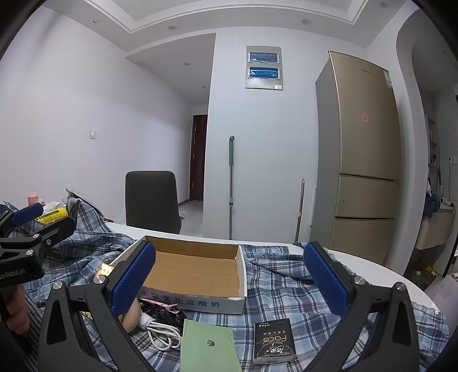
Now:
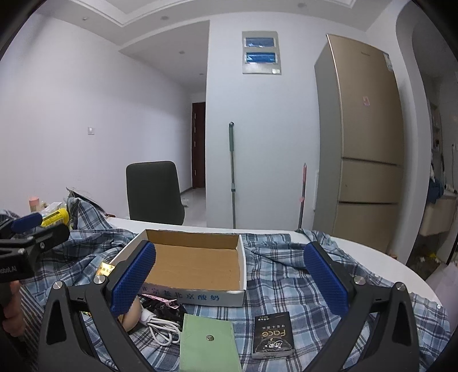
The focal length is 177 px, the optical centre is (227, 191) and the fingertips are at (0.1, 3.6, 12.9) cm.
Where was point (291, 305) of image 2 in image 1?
[290, 313]
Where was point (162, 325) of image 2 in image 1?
[162, 329]
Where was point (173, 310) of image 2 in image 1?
[173, 314]
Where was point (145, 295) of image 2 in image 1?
[144, 299]
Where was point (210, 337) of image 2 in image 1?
[211, 342]
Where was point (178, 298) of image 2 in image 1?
[178, 303]
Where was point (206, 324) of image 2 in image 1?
[206, 330]
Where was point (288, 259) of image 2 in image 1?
[287, 270]
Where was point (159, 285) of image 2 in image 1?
[159, 290]
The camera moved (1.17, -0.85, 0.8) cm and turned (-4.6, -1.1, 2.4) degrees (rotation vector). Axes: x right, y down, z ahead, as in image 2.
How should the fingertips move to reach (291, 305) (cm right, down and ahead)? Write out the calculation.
In image 1: (290, 313)
Lens distortion: too large to triangulate
Depth ≈ 22.7 cm
Right of the camera ≈ 10.3 cm
Down from the camera ≈ 18.4 cm
Offset = (right, down, depth) - fingertips = (10.3, 18.4, 22.7) - (0.1, 3.6, 12.9) = (10.2, 14.8, 9.8) cm
Would the fingertips close on that exact spot? no
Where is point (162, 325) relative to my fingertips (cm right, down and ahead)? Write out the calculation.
In image 1: (162, 329)
Lens distortion: too large to triangulate
Depth ≈ 16.9 cm
Right of the camera ≈ -8.5 cm
Down from the camera ≈ 17.6 cm
Offset = (right, down, depth) - fingertips = (-8.5, 17.6, 16.9) - (0.1, 3.6, 12.9) = (-8.6, 14.0, 4.0) cm
Would the fingertips close on that exact spot? no
